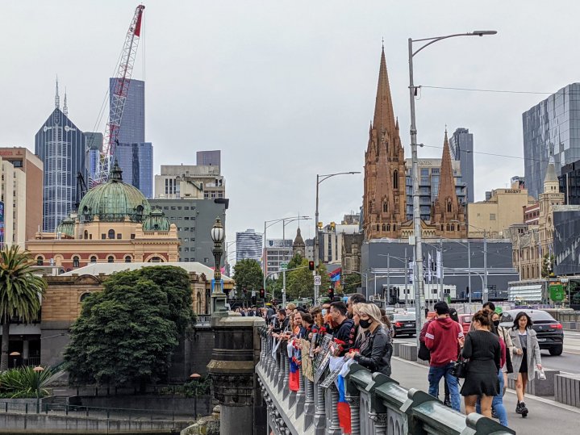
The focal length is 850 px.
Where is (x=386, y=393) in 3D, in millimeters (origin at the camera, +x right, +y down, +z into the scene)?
(682, 1239, 6012)

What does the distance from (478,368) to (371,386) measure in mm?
5042

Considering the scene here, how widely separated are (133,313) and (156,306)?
268cm

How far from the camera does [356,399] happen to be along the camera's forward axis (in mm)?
7680

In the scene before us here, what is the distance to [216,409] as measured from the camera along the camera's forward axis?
4550cm

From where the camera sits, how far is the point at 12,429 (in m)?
59.8

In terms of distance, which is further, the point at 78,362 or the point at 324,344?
the point at 78,362

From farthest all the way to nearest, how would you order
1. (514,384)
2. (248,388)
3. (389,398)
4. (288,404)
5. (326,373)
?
(248,388) > (514,384) > (288,404) > (326,373) > (389,398)

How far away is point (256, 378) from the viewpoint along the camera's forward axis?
87.4ft

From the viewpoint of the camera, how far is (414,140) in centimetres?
2949

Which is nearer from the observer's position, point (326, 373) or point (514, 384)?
point (326, 373)

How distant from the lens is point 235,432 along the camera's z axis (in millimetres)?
27593

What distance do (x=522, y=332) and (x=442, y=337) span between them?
3296 mm

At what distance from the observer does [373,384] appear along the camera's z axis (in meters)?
6.29

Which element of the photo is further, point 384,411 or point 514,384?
point 514,384

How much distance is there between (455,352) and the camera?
12142mm

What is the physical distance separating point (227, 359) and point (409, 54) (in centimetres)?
1258

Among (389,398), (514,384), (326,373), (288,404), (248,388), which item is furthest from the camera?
(248,388)

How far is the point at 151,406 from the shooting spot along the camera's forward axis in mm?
67807

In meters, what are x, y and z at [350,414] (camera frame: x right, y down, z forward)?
(0.56, 1.83, 7.93)

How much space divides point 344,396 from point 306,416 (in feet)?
12.1

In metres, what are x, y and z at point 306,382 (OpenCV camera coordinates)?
(0.23, 2.28, 11.83)

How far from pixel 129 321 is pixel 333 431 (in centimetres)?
6194
